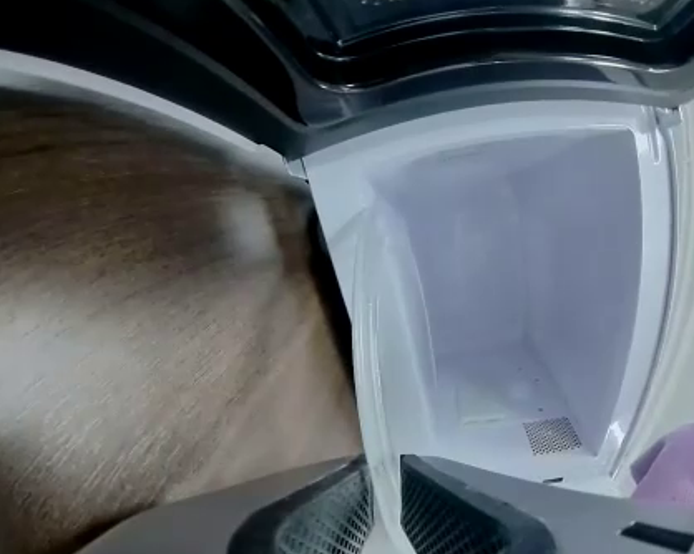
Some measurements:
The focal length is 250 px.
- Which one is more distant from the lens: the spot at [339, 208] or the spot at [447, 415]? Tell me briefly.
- Looks like the spot at [447, 415].
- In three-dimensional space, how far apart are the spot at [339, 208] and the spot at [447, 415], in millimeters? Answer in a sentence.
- They're about 275 mm apart.
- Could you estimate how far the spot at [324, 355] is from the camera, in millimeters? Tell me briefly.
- Maybe 169 mm.
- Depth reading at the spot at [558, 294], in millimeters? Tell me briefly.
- Around 268 mm.
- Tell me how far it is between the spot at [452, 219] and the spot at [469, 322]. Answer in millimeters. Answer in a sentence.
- It comes to 176 mm.
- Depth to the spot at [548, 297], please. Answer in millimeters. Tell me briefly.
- Depth: 293 mm.
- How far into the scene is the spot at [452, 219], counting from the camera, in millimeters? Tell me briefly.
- Somewhere near 371 mm.
